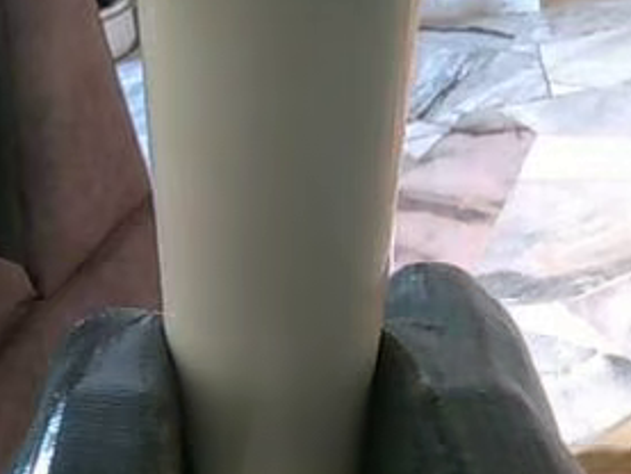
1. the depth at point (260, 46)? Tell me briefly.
Approximately 6.6 centimetres.
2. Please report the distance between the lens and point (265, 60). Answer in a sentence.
I'd estimate 6.6 centimetres.
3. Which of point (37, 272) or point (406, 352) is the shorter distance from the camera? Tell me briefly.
Should be point (406, 352).
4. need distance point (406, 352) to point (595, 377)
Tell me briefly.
Around 117.5 centimetres.
